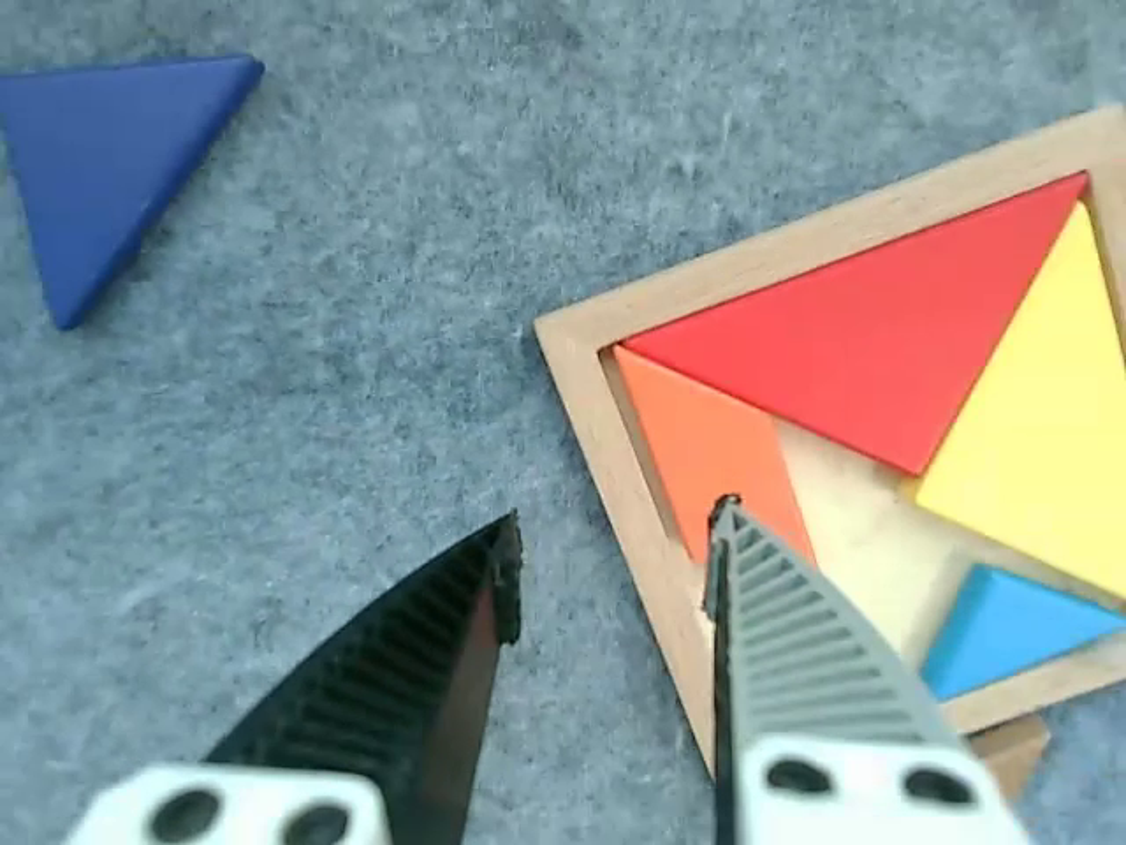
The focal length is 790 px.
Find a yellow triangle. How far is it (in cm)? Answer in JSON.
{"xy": [1026, 470], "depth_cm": 16.7}
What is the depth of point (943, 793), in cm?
7.7
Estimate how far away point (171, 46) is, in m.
0.154
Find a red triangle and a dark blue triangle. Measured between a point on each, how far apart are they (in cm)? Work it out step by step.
Red triangle: at (866, 351), depth ≈ 16.1 cm
Dark blue triangle: at (108, 141), depth ≈ 14.8 cm
Gap across the image ≈ 15.0 cm
Depth gap = 16.1 − 14.8 = 1.3 cm
Straight-line distance = √(gap across the image² + depth gap²) = √(15.0² + 1.3²) = 15.1 cm
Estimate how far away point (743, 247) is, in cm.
15.8
